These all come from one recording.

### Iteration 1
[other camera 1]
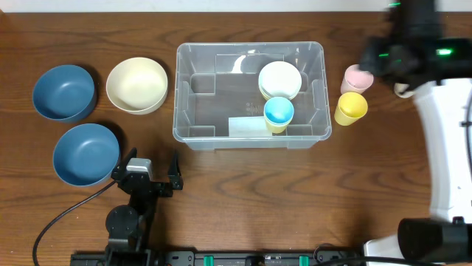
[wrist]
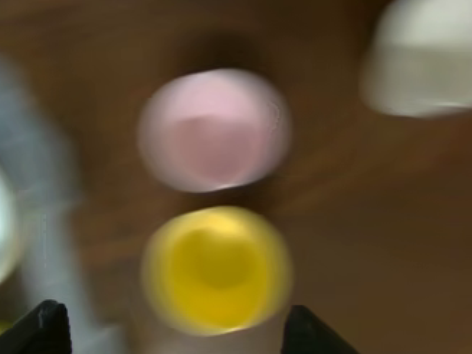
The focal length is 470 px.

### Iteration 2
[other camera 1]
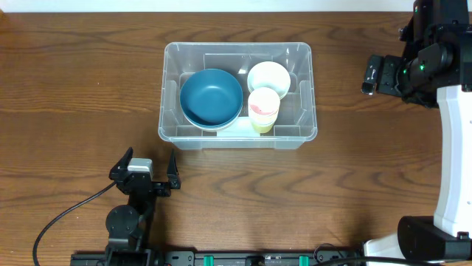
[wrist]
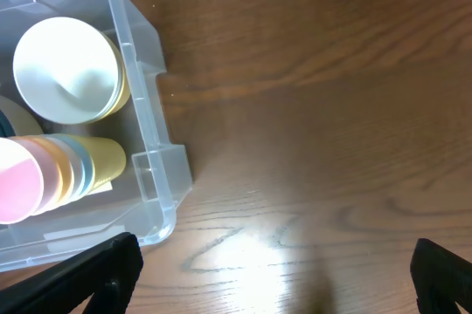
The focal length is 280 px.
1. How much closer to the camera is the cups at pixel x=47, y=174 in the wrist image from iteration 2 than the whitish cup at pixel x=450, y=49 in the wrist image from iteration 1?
6.9 cm
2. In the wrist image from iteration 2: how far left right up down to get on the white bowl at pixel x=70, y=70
left: 25.1 cm / up: 2.3 cm
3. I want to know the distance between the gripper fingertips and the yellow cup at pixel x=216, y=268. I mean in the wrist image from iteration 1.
22.6 cm
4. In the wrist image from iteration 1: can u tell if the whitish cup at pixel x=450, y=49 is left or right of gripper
right
